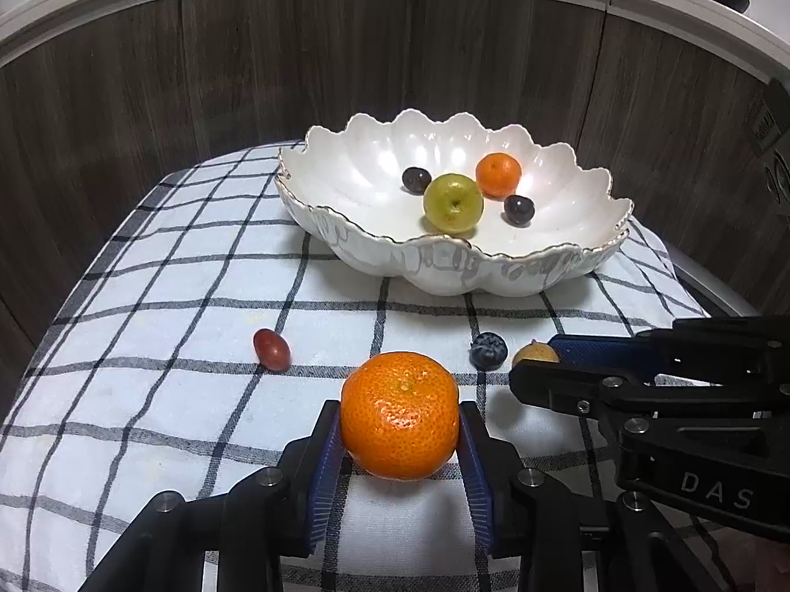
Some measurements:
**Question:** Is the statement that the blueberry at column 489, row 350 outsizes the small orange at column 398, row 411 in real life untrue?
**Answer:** yes

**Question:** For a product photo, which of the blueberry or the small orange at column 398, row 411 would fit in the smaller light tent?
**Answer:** the blueberry

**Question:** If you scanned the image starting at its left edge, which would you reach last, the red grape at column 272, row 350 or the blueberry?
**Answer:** the blueberry

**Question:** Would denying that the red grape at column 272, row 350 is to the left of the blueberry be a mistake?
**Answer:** yes

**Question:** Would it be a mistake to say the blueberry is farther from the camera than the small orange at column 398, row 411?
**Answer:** no

